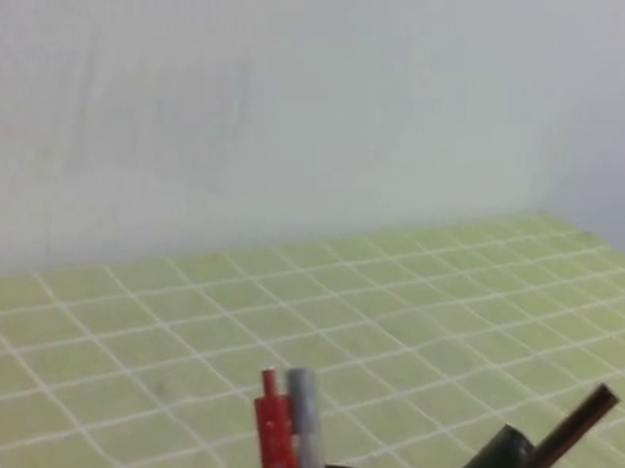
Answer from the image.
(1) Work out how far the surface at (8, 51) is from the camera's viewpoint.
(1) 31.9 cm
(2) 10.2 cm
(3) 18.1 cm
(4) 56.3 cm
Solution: 4
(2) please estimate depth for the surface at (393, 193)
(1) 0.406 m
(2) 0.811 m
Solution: 2
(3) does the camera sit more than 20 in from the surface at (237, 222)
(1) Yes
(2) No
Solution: 1
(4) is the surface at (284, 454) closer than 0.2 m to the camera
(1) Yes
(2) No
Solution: 2
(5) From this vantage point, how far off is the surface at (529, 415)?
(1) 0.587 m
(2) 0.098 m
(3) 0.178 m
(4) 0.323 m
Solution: 1
